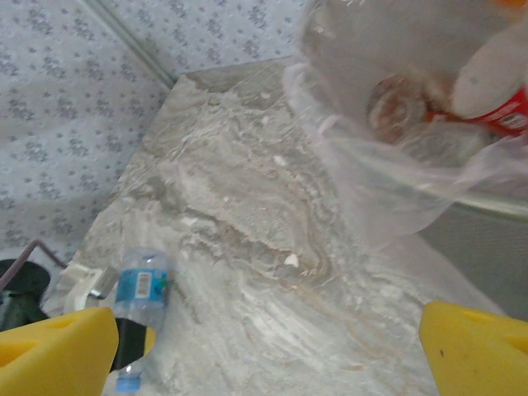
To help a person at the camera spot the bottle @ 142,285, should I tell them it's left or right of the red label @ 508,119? left
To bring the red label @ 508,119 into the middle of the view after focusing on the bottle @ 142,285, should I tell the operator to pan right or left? right
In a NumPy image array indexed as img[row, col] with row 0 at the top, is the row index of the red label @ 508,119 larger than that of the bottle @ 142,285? no
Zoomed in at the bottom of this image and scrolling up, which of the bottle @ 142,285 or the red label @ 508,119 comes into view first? the bottle
